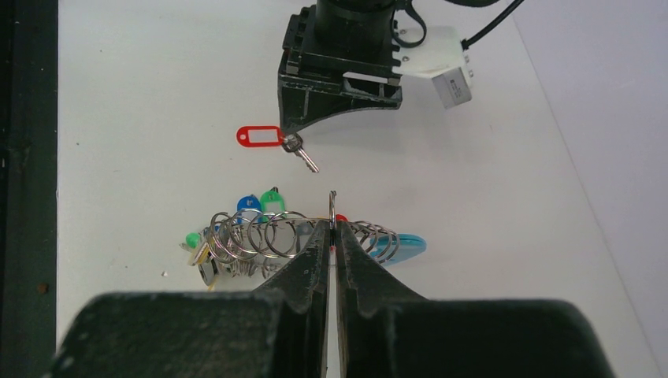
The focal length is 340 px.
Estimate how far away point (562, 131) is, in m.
0.581
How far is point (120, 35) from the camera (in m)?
0.319
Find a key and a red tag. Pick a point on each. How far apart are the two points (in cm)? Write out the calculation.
Key: at (293, 141), depth ≈ 35.9 cm
Red tag: at (254, 135), depth ≈ 34.3 cm
Gap in the image plane ≈ 3.8 cm
Depth gap = 35.9 - 34.3 = 1.6 cm
Total distance = √(gap in the image plane² + depth gap²) = √(3.8² + 1.6²) = 4.1 cm
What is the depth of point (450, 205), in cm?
42.5
